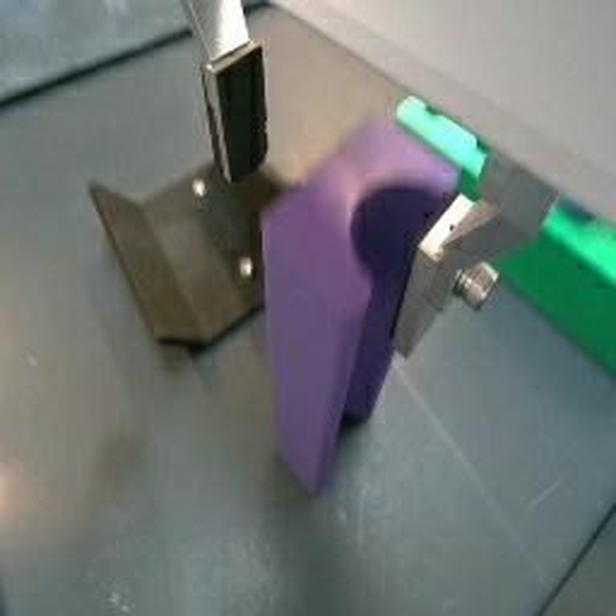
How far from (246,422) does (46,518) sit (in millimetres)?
120

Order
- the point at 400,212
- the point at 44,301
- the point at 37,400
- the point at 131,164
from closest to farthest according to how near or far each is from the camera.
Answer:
the point at 400,212, the point at 37,400, the point at 44,301, the point at 131,164

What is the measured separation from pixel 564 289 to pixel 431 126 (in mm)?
131

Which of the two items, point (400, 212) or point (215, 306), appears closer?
point (400, 212)

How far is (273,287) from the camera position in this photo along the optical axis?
12.5 cm

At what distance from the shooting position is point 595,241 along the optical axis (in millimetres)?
245

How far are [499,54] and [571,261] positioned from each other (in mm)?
238

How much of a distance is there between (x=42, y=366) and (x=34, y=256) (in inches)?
3.10

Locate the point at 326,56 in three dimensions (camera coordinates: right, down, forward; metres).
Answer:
(0.028, -0.211, 0.417)

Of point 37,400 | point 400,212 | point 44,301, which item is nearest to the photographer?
point 400,212

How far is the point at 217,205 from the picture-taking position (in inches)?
12.10

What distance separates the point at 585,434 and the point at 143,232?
0.325 m

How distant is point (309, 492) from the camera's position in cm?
22.3

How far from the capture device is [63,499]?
21.8cm

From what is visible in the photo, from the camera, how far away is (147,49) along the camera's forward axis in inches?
16.25

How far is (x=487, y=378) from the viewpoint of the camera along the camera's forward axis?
25.7cm

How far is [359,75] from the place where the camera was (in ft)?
1.322

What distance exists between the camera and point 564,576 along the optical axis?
0.681 feet

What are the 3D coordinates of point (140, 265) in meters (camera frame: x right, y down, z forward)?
(-0.109, -0.021, 0.254)

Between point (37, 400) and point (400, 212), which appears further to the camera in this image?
point (37, 400)

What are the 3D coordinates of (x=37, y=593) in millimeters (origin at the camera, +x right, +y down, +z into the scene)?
(-140, 114, 199)

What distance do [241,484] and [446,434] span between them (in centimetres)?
13.1

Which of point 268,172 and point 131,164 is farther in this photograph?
point 131,164
